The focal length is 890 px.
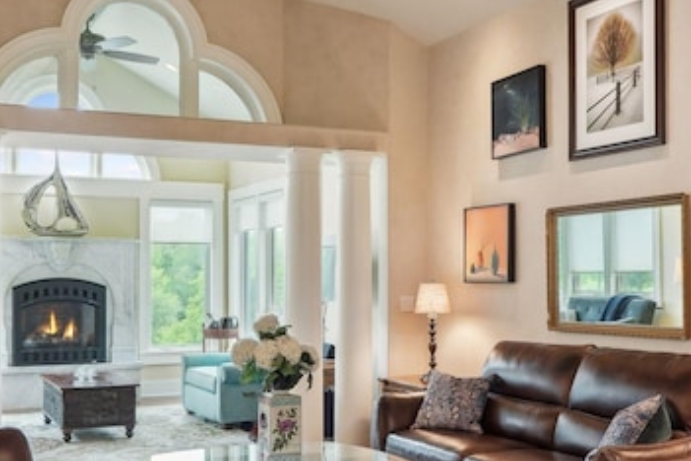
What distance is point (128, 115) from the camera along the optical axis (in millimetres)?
6833

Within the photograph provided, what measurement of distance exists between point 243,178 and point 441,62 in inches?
170

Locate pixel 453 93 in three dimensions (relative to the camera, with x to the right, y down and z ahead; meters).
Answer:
(0.89, -1.12, 7.39)

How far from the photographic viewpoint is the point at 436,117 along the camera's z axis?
25.0 ft

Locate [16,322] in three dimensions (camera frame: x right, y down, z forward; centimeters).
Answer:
(-382, 106, 1027)

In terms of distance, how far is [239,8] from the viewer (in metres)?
7.33

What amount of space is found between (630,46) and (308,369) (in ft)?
9.30

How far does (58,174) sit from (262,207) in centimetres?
244

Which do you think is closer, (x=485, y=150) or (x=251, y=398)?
(x=485, y=150)

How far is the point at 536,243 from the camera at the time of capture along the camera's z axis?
6344 mm

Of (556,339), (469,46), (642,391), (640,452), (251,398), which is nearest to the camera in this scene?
(640,452)

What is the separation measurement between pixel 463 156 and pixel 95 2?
3081 millimetres

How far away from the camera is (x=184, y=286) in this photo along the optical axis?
11.4m

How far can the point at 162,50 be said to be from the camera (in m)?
7.58

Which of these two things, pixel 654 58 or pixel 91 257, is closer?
pixel 654 58

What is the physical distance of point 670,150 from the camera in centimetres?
528

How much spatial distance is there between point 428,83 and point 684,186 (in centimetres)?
301

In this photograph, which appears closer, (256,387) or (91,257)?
(256,387)

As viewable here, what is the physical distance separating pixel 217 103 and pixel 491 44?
2.71 metres

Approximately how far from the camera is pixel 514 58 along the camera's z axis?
6656mm

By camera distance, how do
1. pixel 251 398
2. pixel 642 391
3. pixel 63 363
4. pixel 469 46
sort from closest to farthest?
pixel 642 391 → pixel 469 46 → pixel 251 398 → pixel 63 363

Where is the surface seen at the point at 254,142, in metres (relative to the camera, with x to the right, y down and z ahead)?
(-0.73, -0.70, 7.18)

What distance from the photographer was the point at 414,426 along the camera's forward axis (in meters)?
5.85
